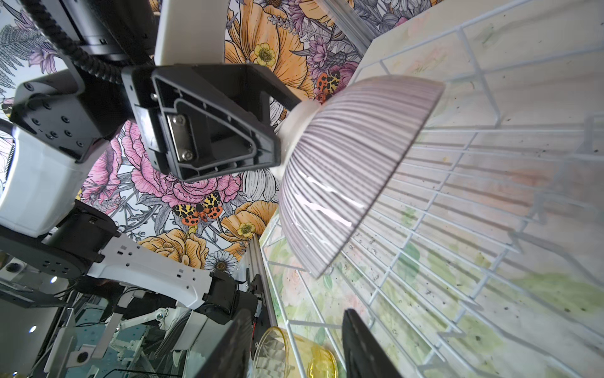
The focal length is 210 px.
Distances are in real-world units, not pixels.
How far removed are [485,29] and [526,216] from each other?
29.0cm

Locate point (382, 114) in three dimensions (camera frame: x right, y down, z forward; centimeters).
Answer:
(3.0, -2.7, 7.3)

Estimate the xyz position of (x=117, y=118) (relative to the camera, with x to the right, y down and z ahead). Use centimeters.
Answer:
(-17.6, -7.6, 20.8)

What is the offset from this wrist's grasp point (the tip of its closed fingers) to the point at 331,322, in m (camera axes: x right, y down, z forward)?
(0.055, 0.124, 0.228)

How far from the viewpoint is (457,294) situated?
207mm

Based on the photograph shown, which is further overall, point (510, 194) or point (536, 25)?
point (536, 25)

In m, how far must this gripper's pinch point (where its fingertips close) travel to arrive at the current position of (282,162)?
0.07

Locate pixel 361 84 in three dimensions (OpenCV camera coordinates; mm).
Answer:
(27, -44, 87)

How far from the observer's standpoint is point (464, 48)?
0.33m

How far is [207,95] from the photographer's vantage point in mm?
116

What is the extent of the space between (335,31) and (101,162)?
789 mm

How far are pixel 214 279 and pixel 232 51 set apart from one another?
22.86 inches

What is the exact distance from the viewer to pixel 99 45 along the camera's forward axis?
16.2 centimetres

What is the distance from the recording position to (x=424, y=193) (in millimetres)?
282

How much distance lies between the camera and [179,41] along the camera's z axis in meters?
0.14

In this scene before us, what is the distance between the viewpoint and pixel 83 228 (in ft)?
1.09

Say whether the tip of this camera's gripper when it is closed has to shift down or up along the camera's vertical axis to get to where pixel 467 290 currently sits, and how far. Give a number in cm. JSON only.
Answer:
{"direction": "down", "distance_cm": 3.0}

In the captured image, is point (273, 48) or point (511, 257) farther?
point (273, 48)

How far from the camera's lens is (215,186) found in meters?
0.71

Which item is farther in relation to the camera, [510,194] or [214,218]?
[214,218]

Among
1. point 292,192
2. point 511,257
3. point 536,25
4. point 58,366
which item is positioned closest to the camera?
point 292,192

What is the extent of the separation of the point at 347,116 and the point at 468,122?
0.29m

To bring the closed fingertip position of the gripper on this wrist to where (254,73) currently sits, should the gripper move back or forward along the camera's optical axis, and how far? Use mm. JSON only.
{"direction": "forward", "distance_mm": 70}

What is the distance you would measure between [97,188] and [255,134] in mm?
755

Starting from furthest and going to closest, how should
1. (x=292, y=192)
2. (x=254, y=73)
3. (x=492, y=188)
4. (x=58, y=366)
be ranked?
1. (x=58, y=366)
2. (x=492, y=188)
3. (x=254, y=73)
4. (x=292, y=192)

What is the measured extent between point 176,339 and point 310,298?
2.396 feet

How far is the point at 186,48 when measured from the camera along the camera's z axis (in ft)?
0.47
